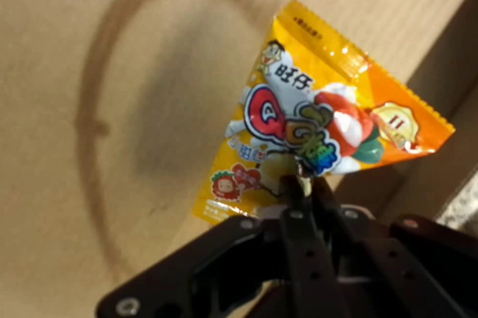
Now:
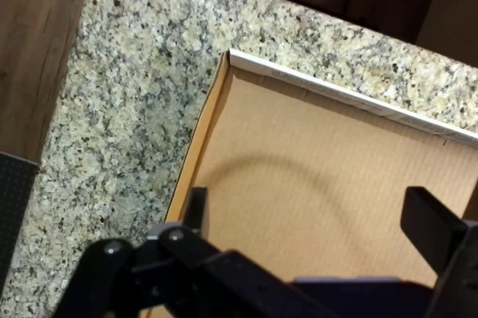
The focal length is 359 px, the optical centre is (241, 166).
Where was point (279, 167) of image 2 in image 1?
out of view
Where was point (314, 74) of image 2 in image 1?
out of view
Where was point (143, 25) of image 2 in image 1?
out of view
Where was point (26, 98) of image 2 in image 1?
out of view
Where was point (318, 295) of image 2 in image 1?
on the gripper
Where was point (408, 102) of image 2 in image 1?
out of view
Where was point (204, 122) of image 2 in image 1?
out of view
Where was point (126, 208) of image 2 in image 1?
out of view
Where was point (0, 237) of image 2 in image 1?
out of view
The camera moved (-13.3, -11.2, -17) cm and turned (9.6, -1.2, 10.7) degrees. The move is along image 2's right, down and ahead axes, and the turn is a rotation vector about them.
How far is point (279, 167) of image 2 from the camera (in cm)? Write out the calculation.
Match in image 1: out of view, so can't triangulate
Depth by eye ≈ 36.7 cm
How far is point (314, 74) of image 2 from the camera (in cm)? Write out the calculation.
Match in image 1: out of view, so can't triangulate
Depth by eye ≈ 36.3 cm
